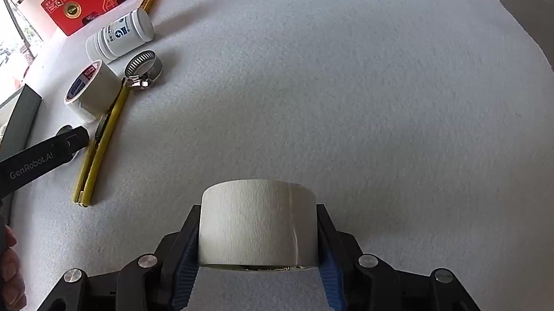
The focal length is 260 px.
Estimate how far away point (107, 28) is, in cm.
21.3
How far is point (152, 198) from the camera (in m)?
0.15
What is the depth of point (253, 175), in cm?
14.5
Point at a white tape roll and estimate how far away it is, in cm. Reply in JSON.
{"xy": [252, 222], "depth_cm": 8.3}
